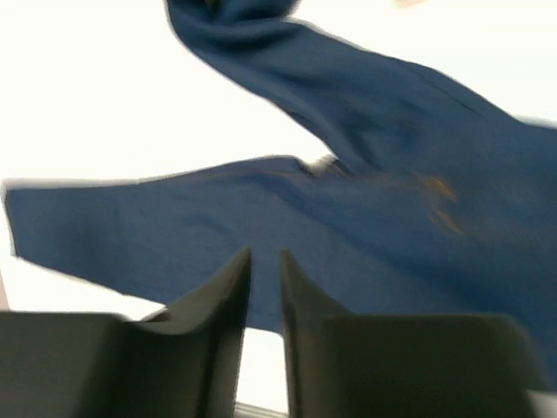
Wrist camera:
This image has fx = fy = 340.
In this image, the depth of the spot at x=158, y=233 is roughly 49.1 cm.
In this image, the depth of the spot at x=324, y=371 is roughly 3.3 cm.
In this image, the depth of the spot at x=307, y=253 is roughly 39.0 cm.
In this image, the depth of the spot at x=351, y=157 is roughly 34.1 cm.
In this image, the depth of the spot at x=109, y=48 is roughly 47.3 cm.
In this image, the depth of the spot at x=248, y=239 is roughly 42.3 cm.
